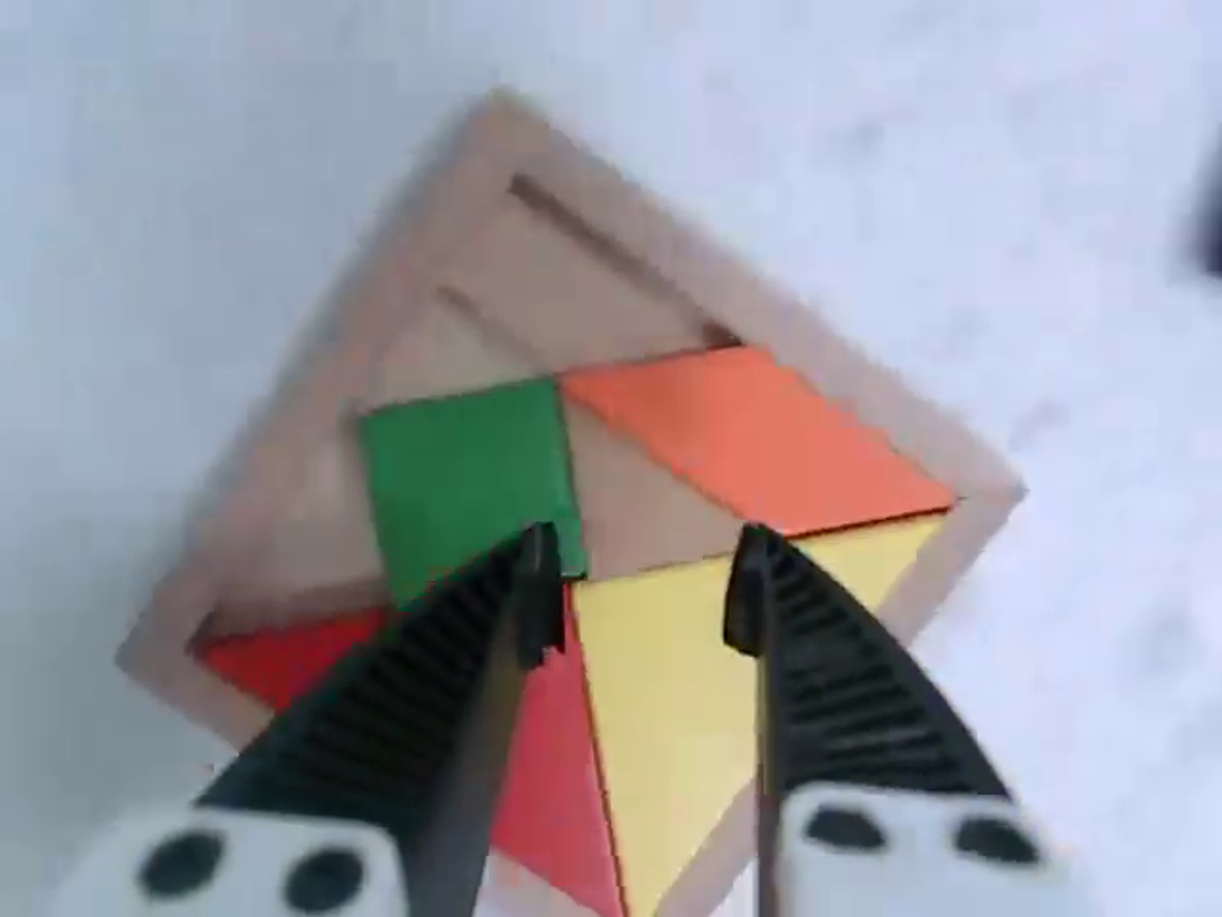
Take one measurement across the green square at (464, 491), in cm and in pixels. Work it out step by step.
Actual span ≈ 3.6 cm
Edges: (370, 508), (569, 474)
Span in pixels = sqrt((569 - 370)^2 + (508 - 474)^2) = 202 px
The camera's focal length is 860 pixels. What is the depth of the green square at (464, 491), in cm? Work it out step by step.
Depth = focal length * actual span / span in pixels = 860 * 3.6 / 202 = 15.3 cm
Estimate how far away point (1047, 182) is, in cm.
15.5
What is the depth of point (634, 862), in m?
0.159
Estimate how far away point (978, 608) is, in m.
0.163
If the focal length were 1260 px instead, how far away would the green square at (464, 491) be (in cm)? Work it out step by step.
Depth = focal length * actual span / span in pixels = 1260 * 3.6 / 202 = 22.5 cm
